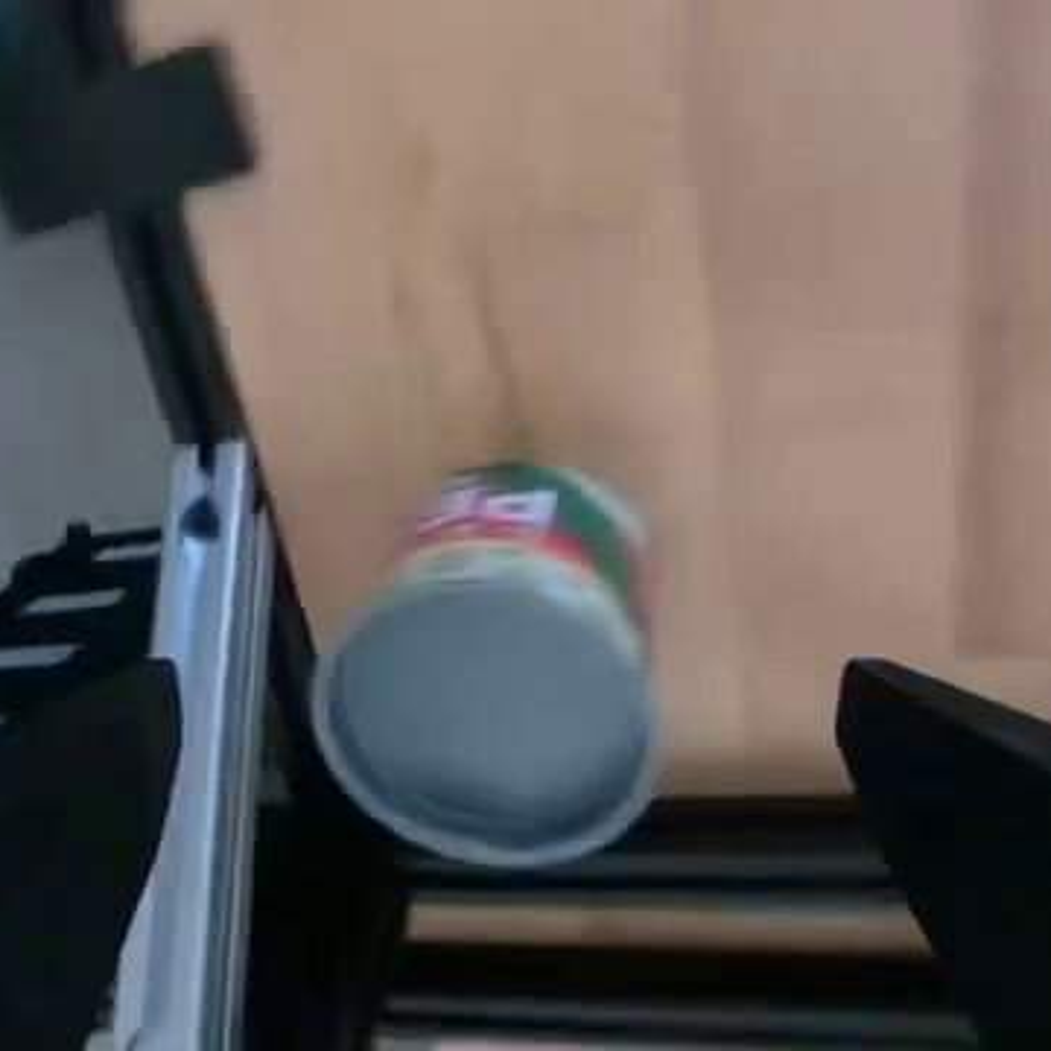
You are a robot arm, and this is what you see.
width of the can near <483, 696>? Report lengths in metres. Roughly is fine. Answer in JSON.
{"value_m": 0.06}
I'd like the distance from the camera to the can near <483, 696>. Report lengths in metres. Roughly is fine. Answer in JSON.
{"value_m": 0.17}
